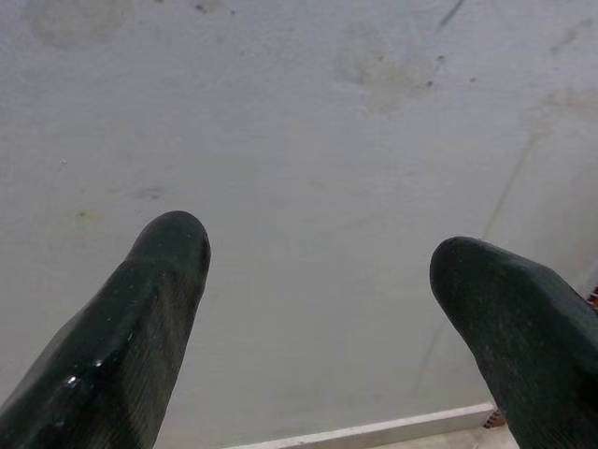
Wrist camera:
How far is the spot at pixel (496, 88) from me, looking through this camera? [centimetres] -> 43.8
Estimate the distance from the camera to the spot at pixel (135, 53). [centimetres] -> 33.6
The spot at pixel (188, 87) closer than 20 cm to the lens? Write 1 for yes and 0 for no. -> 0
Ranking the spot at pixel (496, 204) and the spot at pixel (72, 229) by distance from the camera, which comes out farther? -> spot at pixel (496, 204)
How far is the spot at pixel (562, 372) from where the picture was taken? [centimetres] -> 6.0
